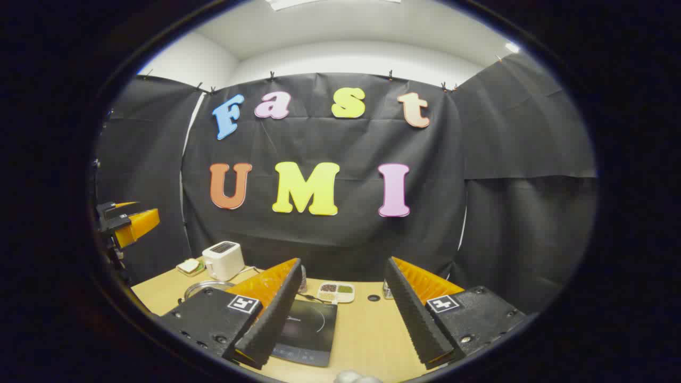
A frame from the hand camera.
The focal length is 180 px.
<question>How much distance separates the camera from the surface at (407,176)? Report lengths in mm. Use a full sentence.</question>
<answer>The surface at (407,176) is at a depth of 819 mm.</answer>
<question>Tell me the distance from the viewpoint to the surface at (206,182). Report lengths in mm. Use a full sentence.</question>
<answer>In this image, the depth of the surface at (206,182) is roughly 900 mm.</answer>
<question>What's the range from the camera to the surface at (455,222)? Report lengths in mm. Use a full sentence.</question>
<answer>Judging by eye, the surface at (455,222) is 772 mm from the camera.</answer>
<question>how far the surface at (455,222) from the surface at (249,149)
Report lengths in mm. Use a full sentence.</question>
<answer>As the crow flies, the surface at (455,222) to the surface at (249,149) is 1261 mm.</answer>
